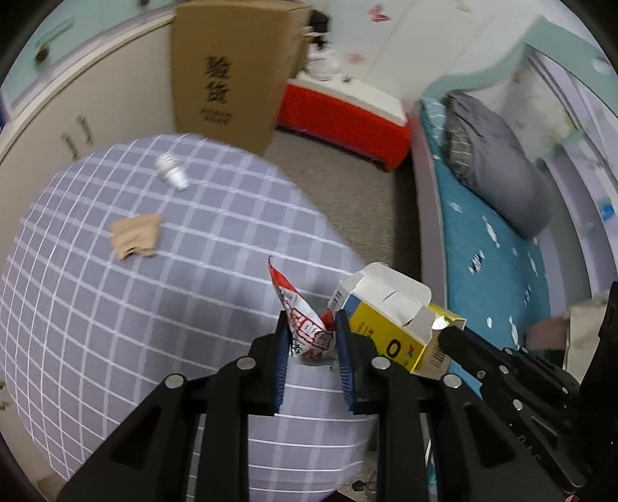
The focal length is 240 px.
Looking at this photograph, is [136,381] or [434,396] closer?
[434,396]

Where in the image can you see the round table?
(97, 294)

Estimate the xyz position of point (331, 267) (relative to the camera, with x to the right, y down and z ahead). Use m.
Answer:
(0.023, 0.011, 0.271)

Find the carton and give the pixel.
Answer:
(390, 321)

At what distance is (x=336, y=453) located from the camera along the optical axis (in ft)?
0.63

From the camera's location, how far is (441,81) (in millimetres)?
987

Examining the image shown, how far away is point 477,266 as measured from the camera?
0.78m

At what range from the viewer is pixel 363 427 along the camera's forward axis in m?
0.21

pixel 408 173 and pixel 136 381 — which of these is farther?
pixel 408 173

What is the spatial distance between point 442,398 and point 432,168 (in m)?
1.16

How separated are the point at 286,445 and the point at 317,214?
270 millimetres

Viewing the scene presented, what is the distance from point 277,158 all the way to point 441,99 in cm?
111.3

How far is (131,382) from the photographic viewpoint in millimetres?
163

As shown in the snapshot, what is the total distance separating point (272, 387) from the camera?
0.232 feet

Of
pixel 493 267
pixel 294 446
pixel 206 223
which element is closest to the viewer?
pixel 294 446

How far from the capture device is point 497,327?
703 mm

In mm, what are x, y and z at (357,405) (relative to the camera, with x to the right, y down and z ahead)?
(15, 47, 65)

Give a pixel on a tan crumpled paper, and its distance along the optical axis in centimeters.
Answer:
(135, 236), 20.2 centimeters

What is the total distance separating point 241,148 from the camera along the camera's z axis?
3.269 feet

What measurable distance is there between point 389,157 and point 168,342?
1.44m

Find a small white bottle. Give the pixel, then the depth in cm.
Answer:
(172, 174), 23.9 cm
